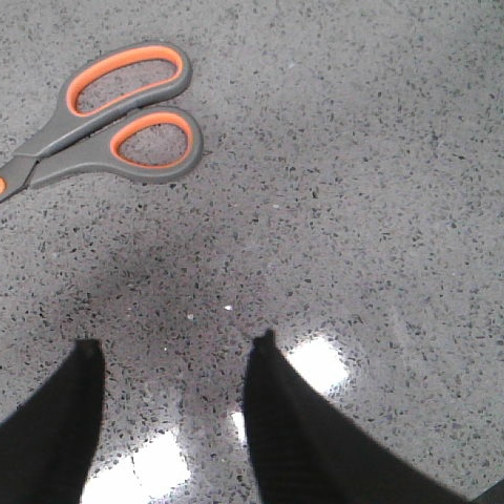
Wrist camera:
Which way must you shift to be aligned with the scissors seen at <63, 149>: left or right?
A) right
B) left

B

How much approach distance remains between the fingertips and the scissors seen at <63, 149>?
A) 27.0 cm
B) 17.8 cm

B

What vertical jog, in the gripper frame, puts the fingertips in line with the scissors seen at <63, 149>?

1.6 cm up.

